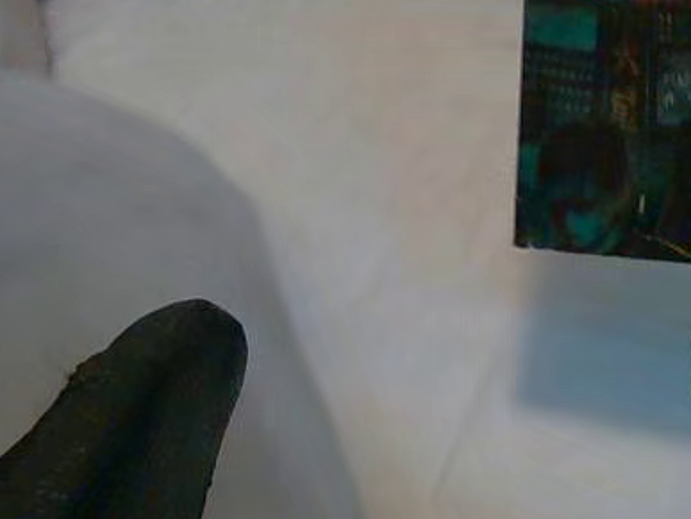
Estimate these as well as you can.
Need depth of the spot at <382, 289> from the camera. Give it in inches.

The spot at <382, 289> sits about 17.2 inches away.

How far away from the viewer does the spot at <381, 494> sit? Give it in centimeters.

33.7 centimeters from the camera.

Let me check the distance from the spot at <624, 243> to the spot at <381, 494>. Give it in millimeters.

166 millimeters or so.

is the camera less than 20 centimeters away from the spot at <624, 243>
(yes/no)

no

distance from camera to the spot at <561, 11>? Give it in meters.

The depth is 0.243 meters.

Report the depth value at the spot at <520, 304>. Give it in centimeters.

Depth: 39.9 centimeters.

